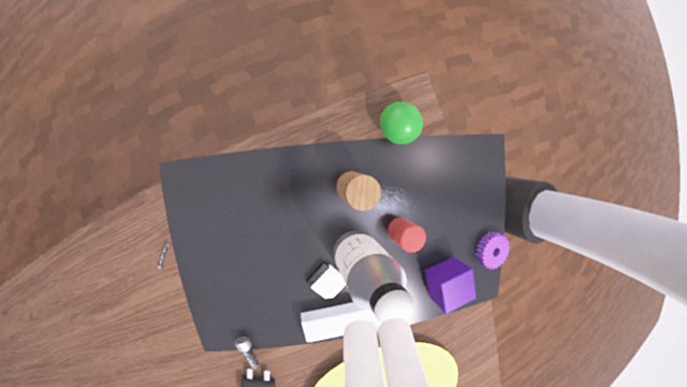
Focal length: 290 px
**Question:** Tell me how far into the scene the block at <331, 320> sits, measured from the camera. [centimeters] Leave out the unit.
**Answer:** 29.3

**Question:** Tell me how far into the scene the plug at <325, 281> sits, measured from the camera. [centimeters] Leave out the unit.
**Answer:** 30.0

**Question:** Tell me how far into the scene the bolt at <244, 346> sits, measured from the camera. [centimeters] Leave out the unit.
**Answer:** 28.4

